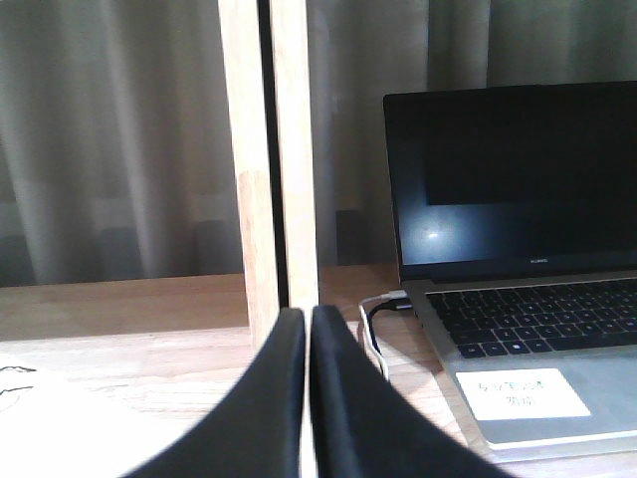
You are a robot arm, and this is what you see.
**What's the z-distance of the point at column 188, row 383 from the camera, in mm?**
401 millimeters

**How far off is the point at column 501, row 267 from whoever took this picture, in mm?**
520 millimeters

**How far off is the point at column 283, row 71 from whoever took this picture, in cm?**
24.4 centimeters

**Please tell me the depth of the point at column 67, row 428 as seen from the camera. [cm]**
36.0 centimeters

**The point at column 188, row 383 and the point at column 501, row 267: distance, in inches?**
13.2 inches

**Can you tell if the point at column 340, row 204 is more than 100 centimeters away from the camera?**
nope

